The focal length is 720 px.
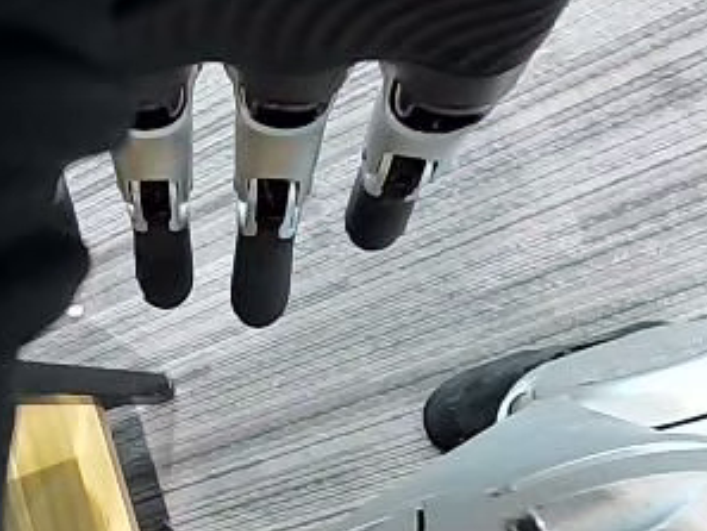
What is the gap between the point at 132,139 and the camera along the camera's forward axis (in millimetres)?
137

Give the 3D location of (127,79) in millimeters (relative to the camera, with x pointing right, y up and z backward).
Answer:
(-20, 17, -64)

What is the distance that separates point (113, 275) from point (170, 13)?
0.573 m

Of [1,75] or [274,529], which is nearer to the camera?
[1,75]

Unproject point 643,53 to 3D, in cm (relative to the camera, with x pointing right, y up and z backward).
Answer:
(19.3, 14.2, -55.7)

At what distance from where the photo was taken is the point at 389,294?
0.558 m

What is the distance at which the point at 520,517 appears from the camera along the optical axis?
119 mm

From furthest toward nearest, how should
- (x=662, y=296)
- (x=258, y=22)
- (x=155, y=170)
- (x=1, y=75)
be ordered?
1. (x=662, y=296)
2. (x=155, y=170)
3. (x=258, y=22)
4. (x=1, y=75)

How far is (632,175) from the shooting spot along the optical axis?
544mm

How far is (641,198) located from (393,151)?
16.83 inches

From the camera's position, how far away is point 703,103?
545mm

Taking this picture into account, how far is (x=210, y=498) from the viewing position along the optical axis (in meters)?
0.555

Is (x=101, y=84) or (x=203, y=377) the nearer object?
(x=101, y=84)

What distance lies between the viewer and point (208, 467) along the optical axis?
0.560 m

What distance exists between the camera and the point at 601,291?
0.533 metres

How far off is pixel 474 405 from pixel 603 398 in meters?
0.260

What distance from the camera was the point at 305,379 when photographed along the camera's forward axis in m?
0.558

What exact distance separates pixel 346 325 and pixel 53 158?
50.8 centimetres

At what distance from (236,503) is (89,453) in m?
0.126

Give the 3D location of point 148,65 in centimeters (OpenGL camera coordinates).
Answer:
(-2.0, 2.0, -7.1)

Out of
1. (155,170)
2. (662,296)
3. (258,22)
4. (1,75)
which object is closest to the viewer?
(1,75)

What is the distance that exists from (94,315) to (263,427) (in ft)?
0.606

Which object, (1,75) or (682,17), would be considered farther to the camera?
(682,17)
